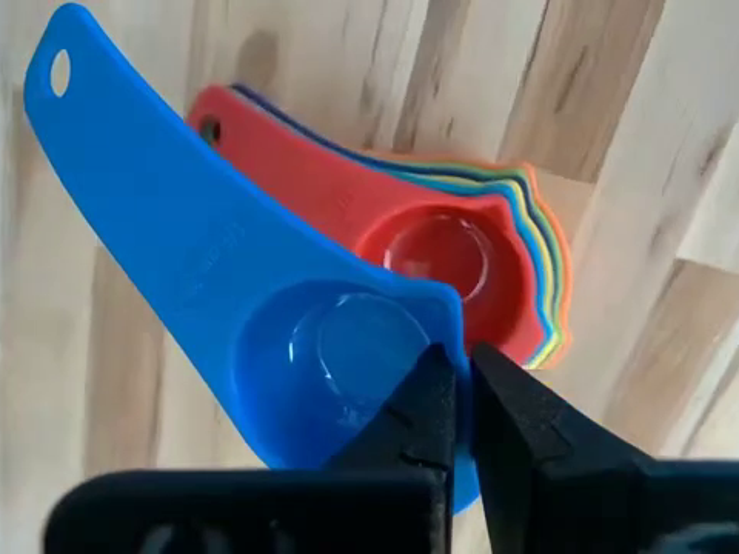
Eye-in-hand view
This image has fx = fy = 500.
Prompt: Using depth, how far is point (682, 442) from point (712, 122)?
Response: roughly 15.1 centimetres

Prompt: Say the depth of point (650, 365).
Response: Point (650, 365) sits about 22.3 centimetres away.

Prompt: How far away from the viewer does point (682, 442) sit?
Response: Around 23.1 centimetres.

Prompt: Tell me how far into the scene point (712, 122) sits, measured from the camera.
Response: I'd say 19.0 centimetres.

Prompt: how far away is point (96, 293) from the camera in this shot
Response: It's 27.2 centimetres away.

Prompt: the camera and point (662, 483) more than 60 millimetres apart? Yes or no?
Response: no

